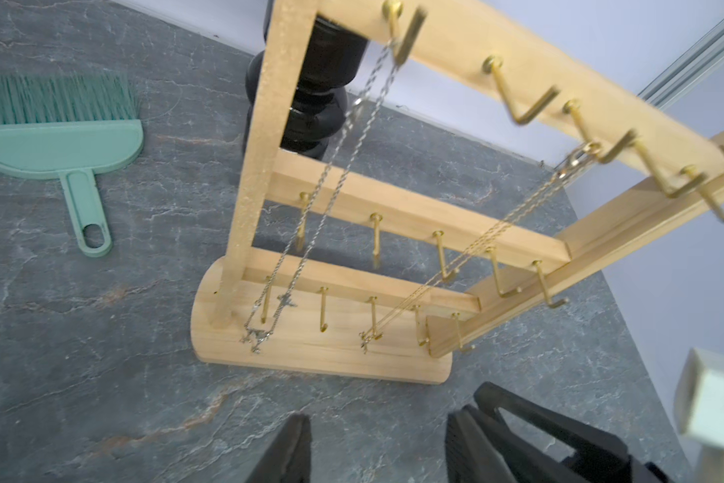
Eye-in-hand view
Taking the small gold hook at <689, 171> as zero, is the gripper's sideways error toward the camera's right or left? left
Would you need to add to the small gold hook at <689, 171>'s x-coordinate to reach the centre's x? no
